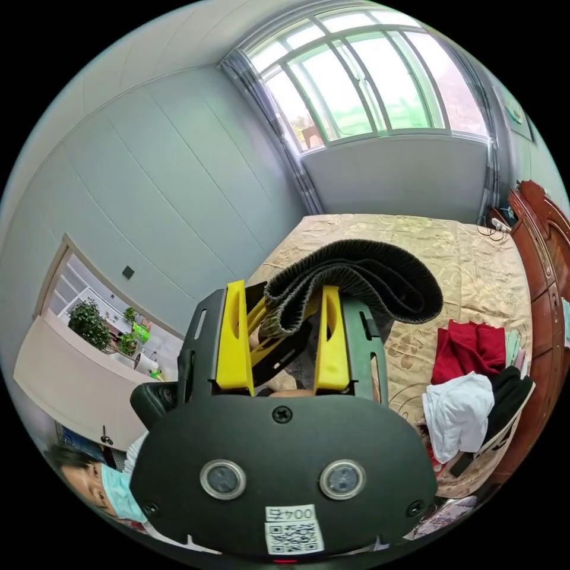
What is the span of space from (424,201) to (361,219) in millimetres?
1116

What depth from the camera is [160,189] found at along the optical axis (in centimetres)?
149.6

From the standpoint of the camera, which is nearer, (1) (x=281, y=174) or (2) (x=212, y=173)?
(2) (x=212, y=173)

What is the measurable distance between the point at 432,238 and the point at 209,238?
2.62 metres

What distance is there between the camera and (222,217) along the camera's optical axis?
7.160 ft

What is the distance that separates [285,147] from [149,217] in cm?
239.1

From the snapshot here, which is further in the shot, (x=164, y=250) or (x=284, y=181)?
(x=284, y=181)

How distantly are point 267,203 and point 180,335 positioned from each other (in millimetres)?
2546

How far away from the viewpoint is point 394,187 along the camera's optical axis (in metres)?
1.80

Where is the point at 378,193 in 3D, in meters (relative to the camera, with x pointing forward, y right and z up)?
(2.043, 1.389, 1.450)

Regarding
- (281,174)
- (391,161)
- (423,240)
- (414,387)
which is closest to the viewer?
(414,387)

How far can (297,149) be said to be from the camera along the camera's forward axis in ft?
7.66

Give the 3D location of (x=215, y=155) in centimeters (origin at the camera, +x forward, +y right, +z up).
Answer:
(180.3, -101.4, 192.5)

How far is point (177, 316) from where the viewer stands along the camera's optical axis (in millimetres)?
2074

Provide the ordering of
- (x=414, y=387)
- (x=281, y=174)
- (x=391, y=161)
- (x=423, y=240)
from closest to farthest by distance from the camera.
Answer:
(x=414, y=387) → (x=423, y=240) → (x=391, y=161) → (x=281, y=174)

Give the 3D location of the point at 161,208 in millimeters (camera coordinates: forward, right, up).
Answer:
(1588, -1569, 1020)

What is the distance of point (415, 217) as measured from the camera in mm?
1349

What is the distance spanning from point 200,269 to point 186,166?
1.46m

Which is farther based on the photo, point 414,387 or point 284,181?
point 284,181

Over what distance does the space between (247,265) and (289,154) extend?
210.7cm

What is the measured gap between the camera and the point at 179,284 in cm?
200.0

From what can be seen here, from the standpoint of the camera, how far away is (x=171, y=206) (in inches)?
65.72

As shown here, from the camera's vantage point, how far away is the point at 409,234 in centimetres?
126.7
